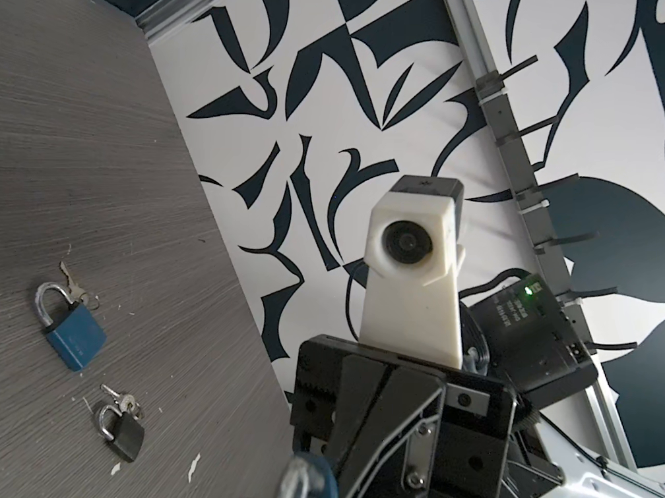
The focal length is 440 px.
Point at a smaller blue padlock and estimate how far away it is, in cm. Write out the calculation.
Position in the image: (78, 338)
Opposite edges: (46, 338), (87, 307)
Span in the image = sqrt((87 - 46)^2 + (338 - 307)^2) = 51 px
Physical span: about 4.2 cm
Distance from the camera = focal length * physical span / span in the image = 440 * 4.2 / 51 = 36.2 cm
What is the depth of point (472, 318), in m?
0.265
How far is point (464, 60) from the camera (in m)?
0.640
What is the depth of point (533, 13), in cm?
60.5
